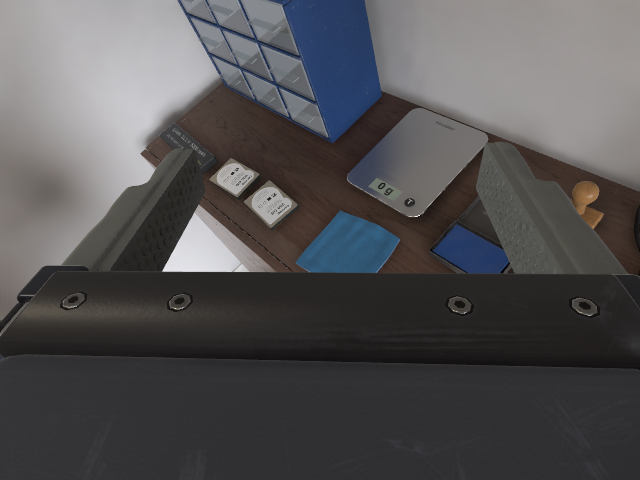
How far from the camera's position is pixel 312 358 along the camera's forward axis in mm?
66

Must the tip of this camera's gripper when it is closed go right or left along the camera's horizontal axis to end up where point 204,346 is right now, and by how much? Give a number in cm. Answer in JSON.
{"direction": "left", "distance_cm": 2.6}

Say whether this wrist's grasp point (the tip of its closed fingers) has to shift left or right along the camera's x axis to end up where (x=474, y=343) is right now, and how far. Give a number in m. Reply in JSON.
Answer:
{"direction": "right", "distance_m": 0.018}

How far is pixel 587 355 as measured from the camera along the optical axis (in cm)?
6.2

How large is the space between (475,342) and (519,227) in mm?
66

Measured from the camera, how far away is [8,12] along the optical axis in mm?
773

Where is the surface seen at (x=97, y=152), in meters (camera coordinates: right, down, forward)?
(-0.558, -0.219, 1.016)

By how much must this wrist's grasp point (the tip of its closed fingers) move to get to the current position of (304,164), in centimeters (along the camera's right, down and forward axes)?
(-3.9, -12.7, 67.6)

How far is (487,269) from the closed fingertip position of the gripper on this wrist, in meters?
0.508

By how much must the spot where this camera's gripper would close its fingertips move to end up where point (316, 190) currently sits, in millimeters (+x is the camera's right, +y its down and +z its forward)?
(-13, -68, 631)

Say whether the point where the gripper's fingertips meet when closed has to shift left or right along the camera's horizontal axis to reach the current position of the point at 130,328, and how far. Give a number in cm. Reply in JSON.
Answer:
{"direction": "left", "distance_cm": 4.0}

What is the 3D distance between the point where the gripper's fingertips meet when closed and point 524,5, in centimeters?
54.8

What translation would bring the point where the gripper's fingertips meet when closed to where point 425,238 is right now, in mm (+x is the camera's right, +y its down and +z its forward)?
(168, 26, 511)

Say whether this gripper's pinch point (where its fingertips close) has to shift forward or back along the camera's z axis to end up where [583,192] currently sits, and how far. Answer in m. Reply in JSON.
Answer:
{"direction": "forward", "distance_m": 0.399}

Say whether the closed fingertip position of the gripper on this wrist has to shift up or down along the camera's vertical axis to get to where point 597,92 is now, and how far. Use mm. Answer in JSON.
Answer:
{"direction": "up", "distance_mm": 175}

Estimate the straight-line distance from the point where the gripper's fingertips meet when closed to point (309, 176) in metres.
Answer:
0.663

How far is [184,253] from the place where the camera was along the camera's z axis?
4.537ft

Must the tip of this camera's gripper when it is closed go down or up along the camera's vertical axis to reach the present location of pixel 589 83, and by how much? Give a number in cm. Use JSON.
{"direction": "up", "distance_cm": 18.7}

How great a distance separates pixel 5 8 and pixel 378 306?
3.367ft
